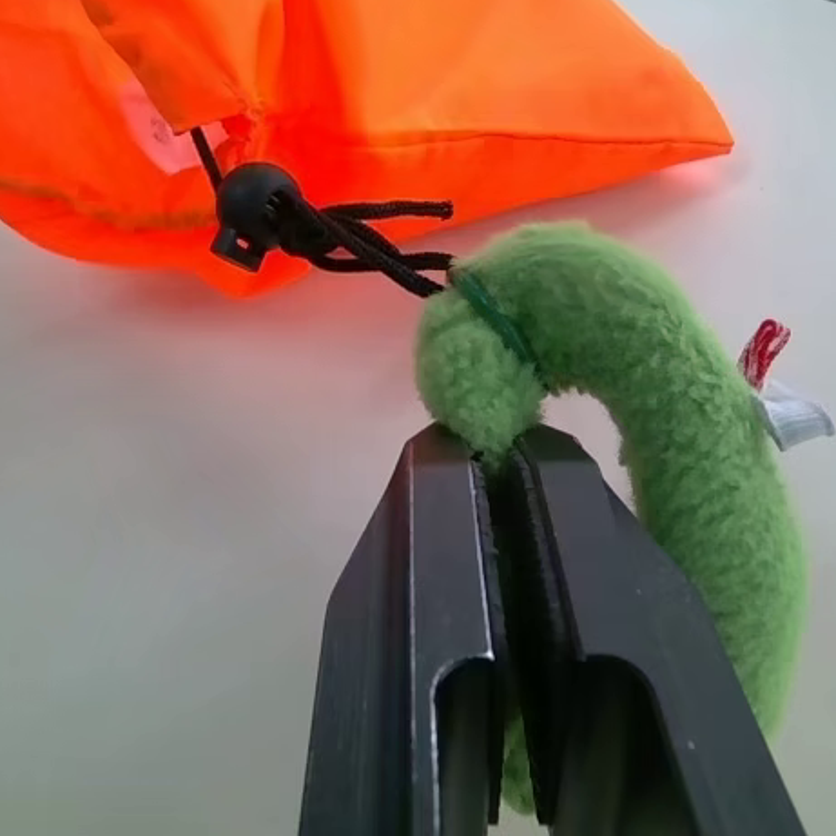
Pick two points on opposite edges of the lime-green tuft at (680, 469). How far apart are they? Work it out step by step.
Physical size: about 5.9 cm
Endpoints: (465, 263), (804, 588)
Size in pixels = sqrt((804 - 465)^2 + (588 - 263)^2) = 470 px
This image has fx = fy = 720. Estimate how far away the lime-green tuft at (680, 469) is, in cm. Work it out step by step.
Depth = focal length * physical size / size in pixels = 720 * 5.9 / 470 = 9.0 cm
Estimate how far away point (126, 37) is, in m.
0.14
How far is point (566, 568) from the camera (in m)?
0.07
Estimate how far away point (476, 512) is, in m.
0.07
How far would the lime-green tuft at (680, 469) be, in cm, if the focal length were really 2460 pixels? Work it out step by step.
Depth = focal length * physical size / size in pixels = 2460 * 5.9 / 470 = 30.9 cm
